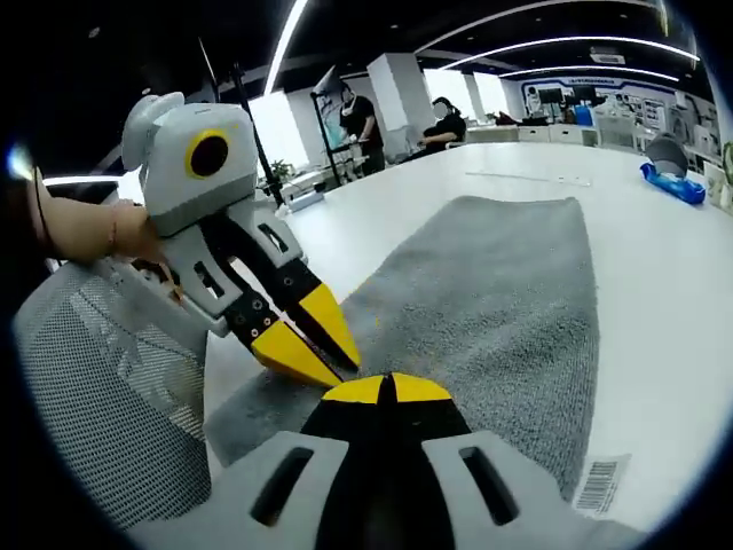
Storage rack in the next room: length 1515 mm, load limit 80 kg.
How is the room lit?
Long, bright strip lights on the dark ceiling and bright windows light the room.
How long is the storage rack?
The storage rack is listed as 1515 mm long.
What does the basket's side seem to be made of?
It seems to be made of a grey mesh material.
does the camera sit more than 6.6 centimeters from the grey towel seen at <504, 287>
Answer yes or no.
Yes
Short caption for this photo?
Two grippers over a grey cloth
